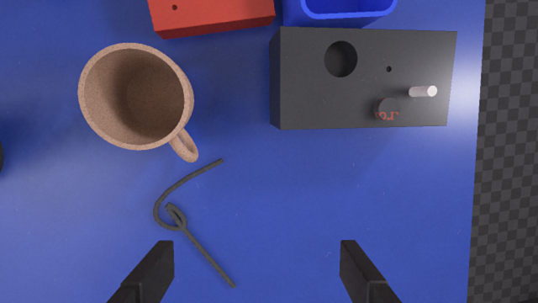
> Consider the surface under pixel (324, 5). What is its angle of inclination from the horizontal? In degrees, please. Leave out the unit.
0
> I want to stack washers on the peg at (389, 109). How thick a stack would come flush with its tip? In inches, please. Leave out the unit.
0.4
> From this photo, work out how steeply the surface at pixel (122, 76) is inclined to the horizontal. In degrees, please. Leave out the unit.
84
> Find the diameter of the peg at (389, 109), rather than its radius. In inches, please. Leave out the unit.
0.9
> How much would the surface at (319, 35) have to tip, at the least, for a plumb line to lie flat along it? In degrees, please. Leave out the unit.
90
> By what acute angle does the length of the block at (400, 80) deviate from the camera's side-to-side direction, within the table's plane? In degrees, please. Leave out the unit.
1
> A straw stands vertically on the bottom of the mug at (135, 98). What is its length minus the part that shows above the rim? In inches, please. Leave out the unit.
3.0
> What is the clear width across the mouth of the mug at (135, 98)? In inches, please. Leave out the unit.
3.1
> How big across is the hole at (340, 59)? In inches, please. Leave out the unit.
1.3
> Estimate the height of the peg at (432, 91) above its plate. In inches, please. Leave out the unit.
1.0
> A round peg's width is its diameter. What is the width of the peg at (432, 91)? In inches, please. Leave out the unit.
0.4
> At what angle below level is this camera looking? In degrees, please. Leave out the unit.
76
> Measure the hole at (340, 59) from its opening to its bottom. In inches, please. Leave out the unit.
0.7
